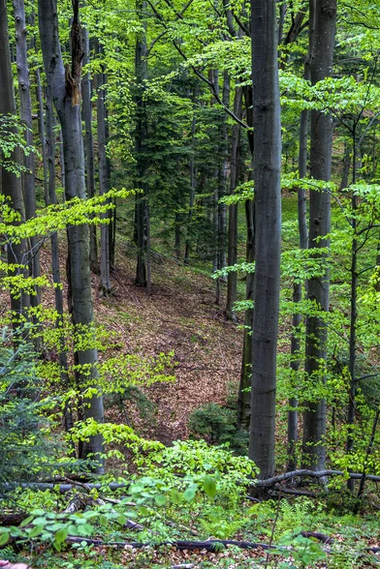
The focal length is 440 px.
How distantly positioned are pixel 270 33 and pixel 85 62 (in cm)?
1124

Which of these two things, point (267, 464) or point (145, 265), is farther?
point (145, 265)

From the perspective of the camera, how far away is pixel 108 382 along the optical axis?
6331mm

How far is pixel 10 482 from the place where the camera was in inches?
124

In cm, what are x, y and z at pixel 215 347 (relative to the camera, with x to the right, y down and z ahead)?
(92, 226, 1577)

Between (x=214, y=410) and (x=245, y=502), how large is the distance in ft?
18.1

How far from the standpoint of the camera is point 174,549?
3666 millimetres

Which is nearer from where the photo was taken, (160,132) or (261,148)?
(261,148)

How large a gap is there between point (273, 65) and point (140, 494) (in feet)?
14.2

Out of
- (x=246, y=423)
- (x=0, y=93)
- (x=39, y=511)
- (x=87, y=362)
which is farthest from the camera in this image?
(x=246, y=423)

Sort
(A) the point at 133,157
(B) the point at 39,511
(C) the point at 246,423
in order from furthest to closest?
1. (A) the point at 133,157
2. (C) the point at 246,423
3. (B) the point at 39,511

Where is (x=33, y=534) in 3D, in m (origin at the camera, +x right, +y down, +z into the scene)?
(-0.55, 0.89, 1.57)

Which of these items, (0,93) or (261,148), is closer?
(261,148)

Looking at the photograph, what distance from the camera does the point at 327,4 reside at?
658 cm

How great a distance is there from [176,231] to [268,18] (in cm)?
1632

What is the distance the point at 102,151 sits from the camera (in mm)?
14960

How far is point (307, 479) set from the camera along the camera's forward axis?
7.09 m

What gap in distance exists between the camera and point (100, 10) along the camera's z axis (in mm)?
11443

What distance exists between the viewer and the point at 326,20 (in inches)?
261

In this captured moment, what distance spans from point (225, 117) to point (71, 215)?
46.9 ft

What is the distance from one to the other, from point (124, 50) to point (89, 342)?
16208mm

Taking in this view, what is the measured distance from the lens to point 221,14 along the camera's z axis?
8.13 m

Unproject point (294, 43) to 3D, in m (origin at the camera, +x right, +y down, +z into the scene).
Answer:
(2.12, -4.91, 8.98)
